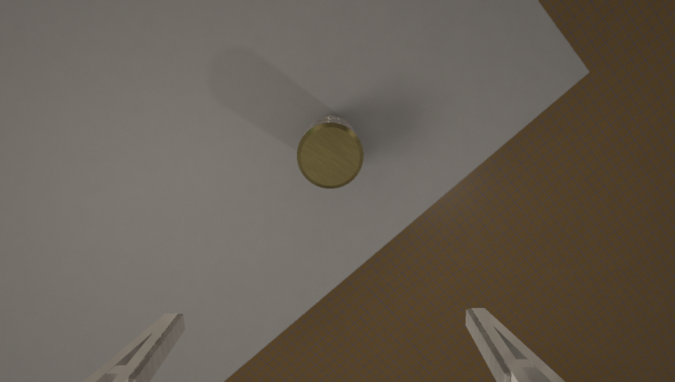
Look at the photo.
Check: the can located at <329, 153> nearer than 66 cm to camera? yes
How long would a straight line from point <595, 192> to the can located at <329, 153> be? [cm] 130.1 cm
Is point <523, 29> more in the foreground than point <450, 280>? yes
